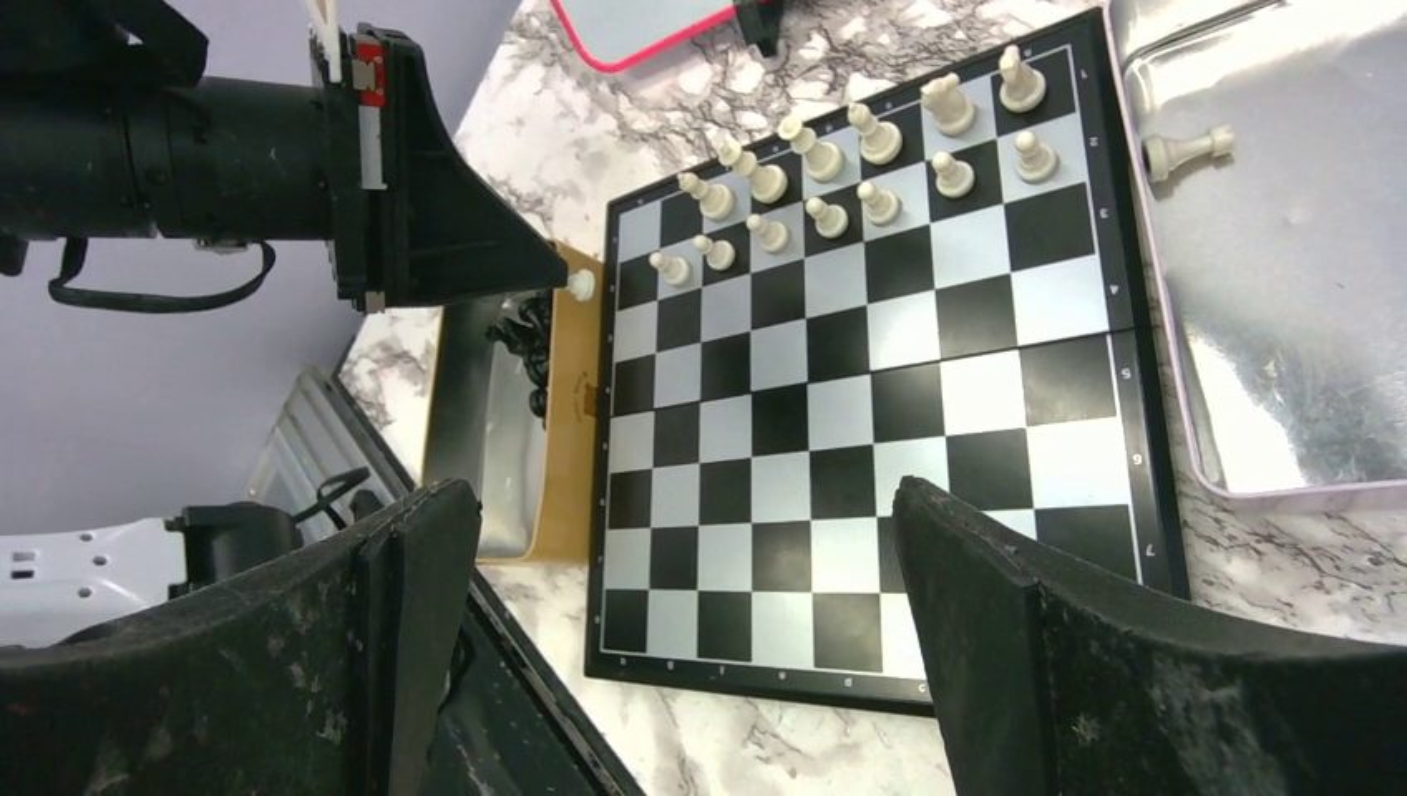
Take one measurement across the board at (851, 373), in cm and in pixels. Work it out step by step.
True span ≈ 28.1 cm
Endpoints: (817, 120), (897, 710)
Apparent span = √((897 − 817)² + (710 − 120)²) = 595 px
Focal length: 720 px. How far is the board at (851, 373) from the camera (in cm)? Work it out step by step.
Depth = focal length × true span / apparent span = 720 × 28.1 / 595 = 34.0 cm
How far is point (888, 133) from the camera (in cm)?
33.3
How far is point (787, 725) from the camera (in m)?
0.329
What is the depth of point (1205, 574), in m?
0.248
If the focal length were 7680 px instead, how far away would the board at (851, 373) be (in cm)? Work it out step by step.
Depth = focal length × true span / apparent span = 7680 × 28.1 / 595 = 362.7 cm
